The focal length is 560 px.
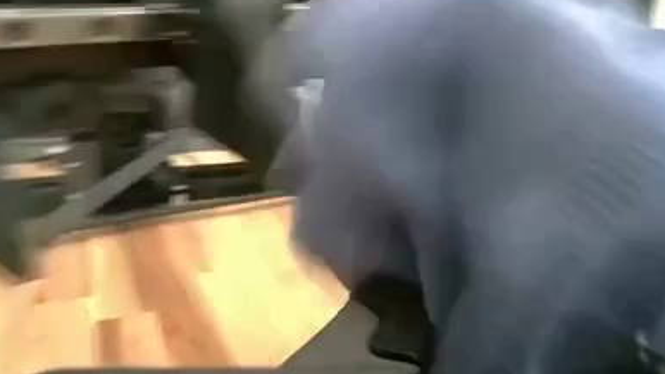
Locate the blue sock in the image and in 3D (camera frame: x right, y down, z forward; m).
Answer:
(491,268), at (0.021, 0.010, 0.071)

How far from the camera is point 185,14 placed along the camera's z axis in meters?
0.15

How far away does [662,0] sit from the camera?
356.0 centimetres

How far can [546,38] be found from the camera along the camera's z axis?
73 mm

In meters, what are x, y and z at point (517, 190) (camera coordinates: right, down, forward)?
(0.025, 0.000, 0.072)

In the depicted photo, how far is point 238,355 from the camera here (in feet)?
1.43

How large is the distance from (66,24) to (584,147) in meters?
0.13

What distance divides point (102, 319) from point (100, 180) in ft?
0.78

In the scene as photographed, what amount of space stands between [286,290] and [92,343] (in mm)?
162

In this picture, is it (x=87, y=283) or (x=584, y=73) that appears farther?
(x=87, y=283)

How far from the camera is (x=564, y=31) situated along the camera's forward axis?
72mm

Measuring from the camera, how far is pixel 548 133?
0.07 meters

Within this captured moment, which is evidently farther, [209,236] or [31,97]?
[209,236]

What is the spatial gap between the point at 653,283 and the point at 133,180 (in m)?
0.67

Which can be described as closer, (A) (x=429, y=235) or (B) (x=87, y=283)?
(A) (x=429, y=235)

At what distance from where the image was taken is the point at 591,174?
67mm

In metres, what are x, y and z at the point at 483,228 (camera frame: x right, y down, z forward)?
(0.020, 0.006, 0.074)

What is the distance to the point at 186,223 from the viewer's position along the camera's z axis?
649mm
